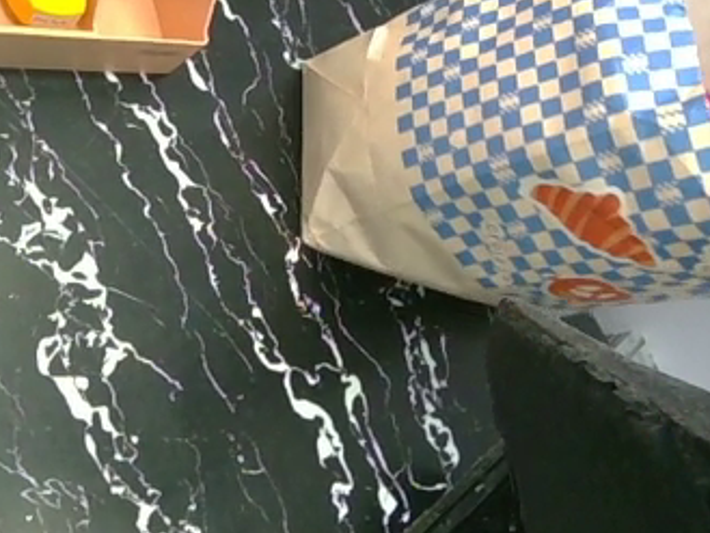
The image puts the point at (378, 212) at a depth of 56.0 centimetres.
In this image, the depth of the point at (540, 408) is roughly 12.7 centimetres.
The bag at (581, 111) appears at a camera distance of 44.8 centimetres.
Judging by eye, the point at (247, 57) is 60.2 centimetres from the camera.
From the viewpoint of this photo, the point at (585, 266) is 51.3 centimetres away.
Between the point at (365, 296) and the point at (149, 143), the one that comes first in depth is the point at (149, 143).
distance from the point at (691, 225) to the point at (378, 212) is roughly 19.0 centimetres
